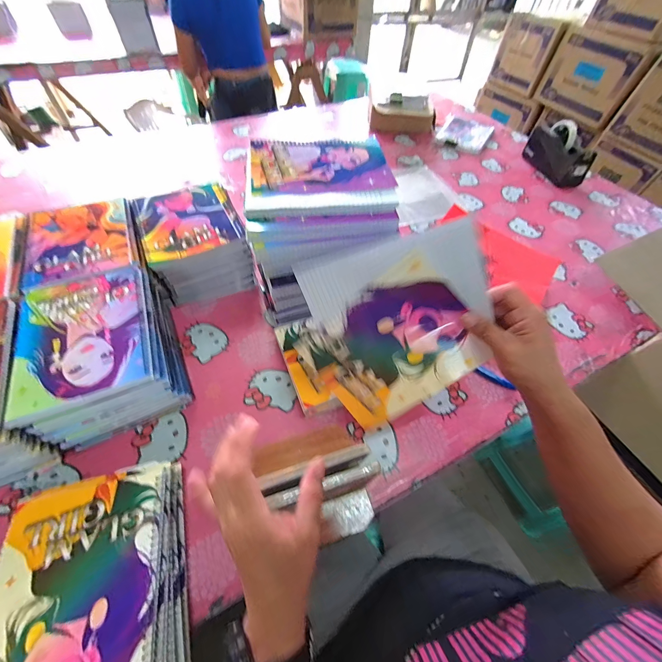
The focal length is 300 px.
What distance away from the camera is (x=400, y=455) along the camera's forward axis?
1.422ft

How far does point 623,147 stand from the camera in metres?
1.367

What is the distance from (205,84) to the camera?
4.628 feet

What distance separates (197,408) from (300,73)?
2148 mm

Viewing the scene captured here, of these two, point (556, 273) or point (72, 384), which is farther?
point (556, 273)

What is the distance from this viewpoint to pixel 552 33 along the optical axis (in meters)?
1.477

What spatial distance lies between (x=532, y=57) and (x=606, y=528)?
7.260 ft

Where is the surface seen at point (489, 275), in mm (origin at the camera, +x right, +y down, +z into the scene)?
(338, -119, 639)

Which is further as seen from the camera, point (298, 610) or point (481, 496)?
point (481, 496)

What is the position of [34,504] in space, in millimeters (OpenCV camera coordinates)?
(-311, 182, 314)

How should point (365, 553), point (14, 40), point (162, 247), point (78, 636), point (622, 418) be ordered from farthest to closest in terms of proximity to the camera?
1. point (14, 40)
2. point (622, 418)
3. point (162, 247)
4. point (365, 553)
5. point (78, 636)

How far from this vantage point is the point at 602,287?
0.612m

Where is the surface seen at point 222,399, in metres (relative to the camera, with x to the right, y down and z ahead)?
(-0.171, 0.108, 0.469)

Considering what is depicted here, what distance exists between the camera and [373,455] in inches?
17.03

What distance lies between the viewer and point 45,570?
0.294 meters

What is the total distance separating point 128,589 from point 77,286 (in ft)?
1.272

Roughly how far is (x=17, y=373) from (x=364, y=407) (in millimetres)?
422

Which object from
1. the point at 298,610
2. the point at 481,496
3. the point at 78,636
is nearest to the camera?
the point at 298,610

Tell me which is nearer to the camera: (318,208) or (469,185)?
(318,208)

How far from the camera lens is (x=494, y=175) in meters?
0.870

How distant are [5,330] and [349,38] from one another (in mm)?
2289

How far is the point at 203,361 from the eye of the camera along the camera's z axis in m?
0.506

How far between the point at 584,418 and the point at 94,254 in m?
0.675
